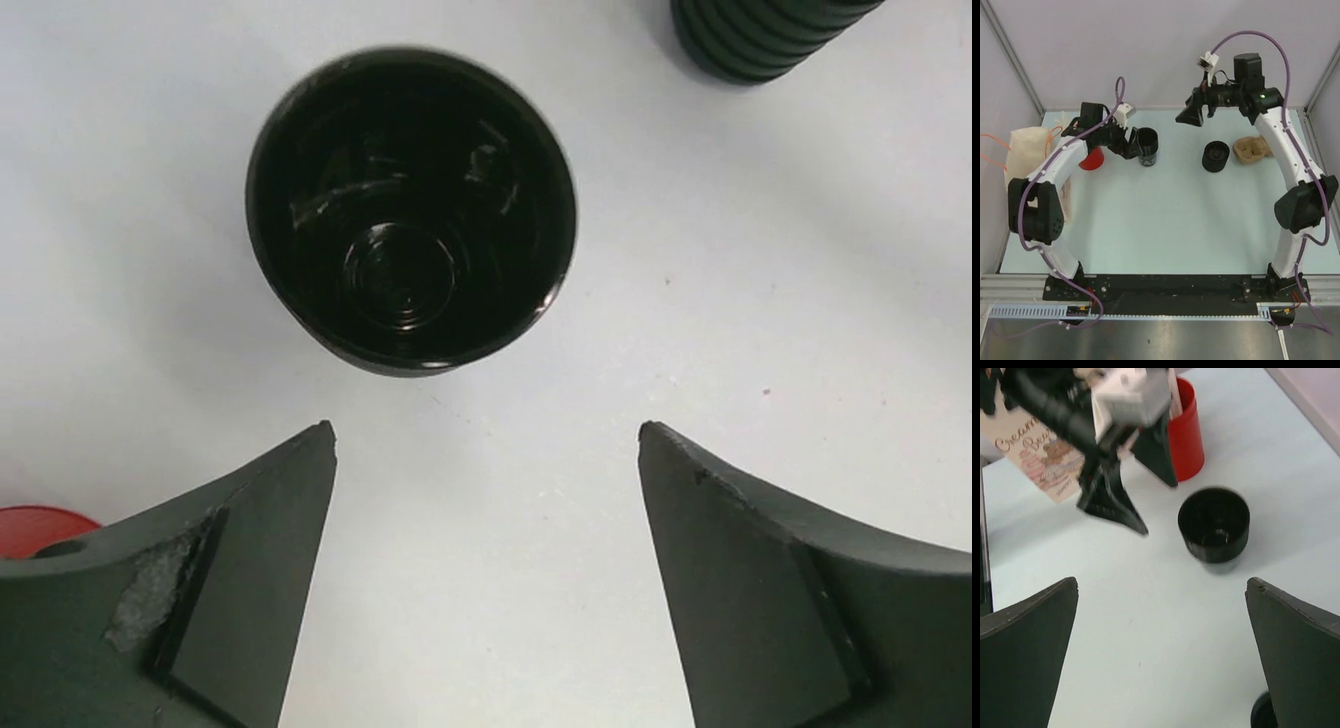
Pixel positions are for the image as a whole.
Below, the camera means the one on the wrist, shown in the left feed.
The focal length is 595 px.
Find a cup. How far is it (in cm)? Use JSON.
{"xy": [409, 209], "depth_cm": 24.0}
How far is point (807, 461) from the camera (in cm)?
34.0
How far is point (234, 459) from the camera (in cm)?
28.0
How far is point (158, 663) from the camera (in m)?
0.071
